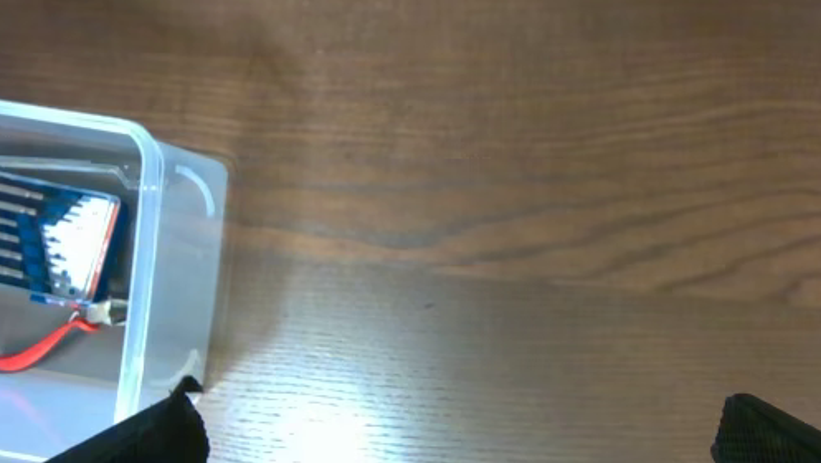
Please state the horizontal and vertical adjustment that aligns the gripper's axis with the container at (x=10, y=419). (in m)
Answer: 0.308 m left, then 0.191 m down
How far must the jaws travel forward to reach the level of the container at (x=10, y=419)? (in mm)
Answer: 208 mm
